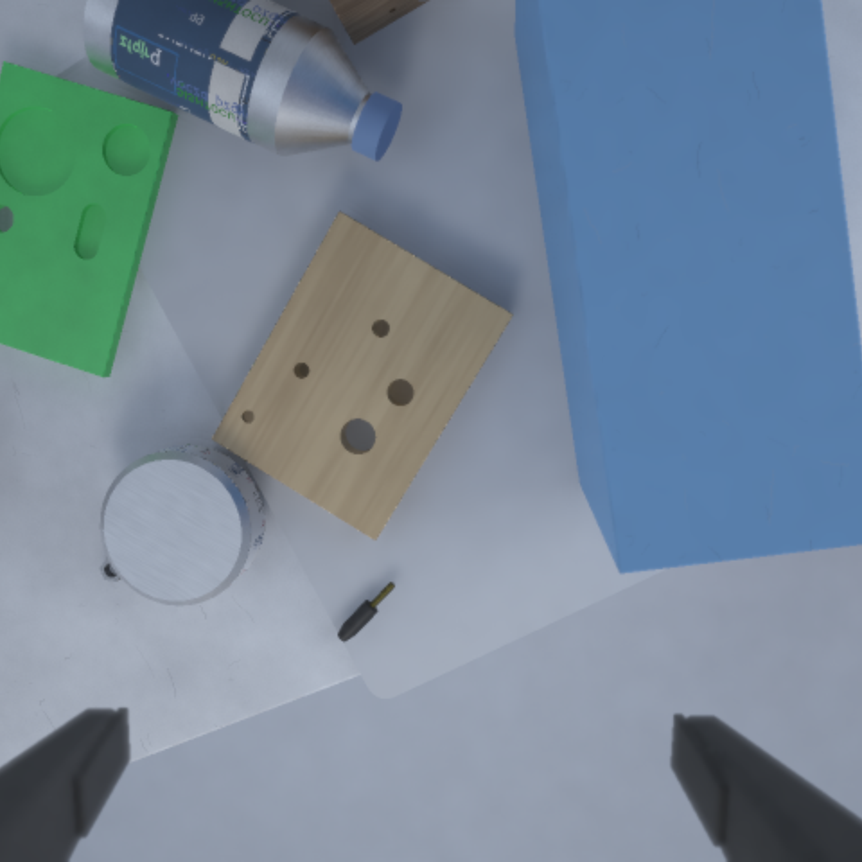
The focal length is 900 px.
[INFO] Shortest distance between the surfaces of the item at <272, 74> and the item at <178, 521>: 16.1 cm
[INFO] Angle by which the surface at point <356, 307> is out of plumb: 90°
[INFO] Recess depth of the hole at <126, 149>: 0.4 cm
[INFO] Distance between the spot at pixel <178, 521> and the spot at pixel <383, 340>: 14.6 cm
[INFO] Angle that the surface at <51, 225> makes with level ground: 0°
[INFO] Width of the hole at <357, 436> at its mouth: 1.9 cm
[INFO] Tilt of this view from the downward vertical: 8°
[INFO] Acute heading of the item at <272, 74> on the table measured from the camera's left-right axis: 26°
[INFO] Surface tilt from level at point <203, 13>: 17°
